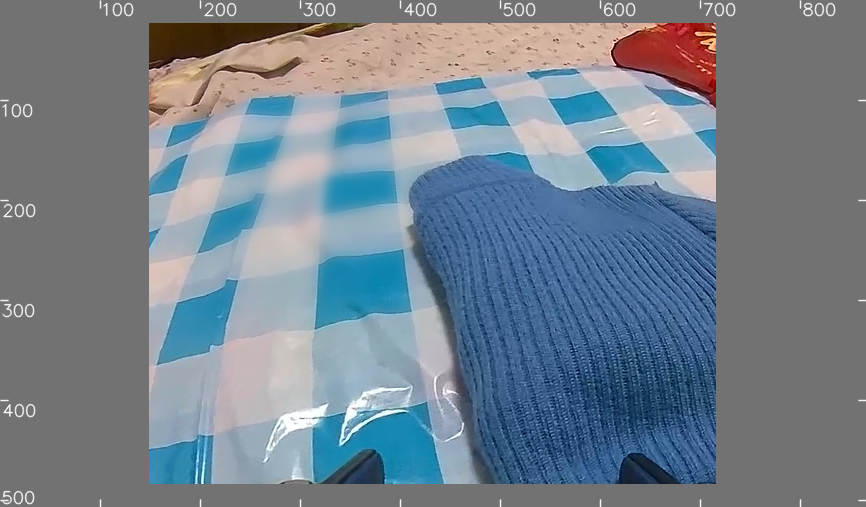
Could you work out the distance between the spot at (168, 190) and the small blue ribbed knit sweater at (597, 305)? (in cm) 42.6 centimetres
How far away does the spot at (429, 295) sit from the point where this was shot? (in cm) 26.0 centimetres
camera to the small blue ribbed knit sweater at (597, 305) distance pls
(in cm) 18.1 centimetres
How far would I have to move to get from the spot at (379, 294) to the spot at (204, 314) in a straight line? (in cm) 11.9 centimetres
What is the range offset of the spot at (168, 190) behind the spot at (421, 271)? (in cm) 14.4 centimetres
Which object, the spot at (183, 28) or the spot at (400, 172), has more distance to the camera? the spot at (183, 28)
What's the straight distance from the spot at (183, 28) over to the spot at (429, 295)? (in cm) 234.4 centimetres
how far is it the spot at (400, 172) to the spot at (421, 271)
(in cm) 13.0 centimetres
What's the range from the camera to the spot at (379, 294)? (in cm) 26.5 centimetres
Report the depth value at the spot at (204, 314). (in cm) 27.4 centimetres
